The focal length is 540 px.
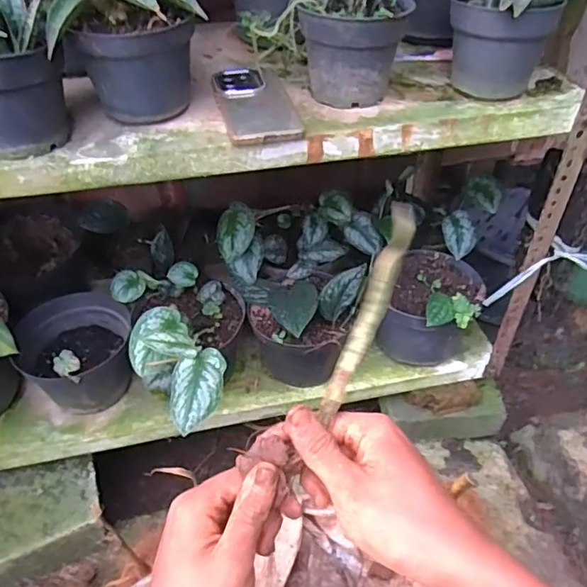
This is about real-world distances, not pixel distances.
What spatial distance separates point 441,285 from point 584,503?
1.471ft

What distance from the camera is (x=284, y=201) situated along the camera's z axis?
1134 mm

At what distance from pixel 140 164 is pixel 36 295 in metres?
0.520

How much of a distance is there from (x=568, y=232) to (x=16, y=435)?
0.838m

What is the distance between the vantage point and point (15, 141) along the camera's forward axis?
0.508 metres

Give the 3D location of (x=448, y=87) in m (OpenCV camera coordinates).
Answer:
(0.188, -0.250, 0.650)

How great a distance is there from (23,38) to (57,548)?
682mm

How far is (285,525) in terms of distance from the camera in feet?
2.528

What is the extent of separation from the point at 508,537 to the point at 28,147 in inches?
33.84

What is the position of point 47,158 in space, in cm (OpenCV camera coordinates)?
(-24.3, -13.4, 53.0)

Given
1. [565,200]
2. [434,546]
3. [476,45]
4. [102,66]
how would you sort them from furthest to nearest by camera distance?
[565,200] > [476,45] > [102,66] > [434,546]

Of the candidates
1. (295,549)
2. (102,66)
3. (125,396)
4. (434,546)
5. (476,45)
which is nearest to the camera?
(434,546)

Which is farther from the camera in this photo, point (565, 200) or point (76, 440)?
point (76, 440)

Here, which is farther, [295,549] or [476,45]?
[295,549]

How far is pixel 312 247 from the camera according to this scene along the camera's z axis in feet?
3.008

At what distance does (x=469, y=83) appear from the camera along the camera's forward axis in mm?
610

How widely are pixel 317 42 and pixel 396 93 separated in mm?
127

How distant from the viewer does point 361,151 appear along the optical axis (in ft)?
1.903

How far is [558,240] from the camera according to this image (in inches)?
28.49

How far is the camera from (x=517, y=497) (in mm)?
891

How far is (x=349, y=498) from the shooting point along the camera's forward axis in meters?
0.307

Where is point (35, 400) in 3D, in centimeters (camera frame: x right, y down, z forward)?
(-41.9, 17.3, 86.8)

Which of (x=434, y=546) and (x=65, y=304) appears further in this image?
(x=65, y=304)
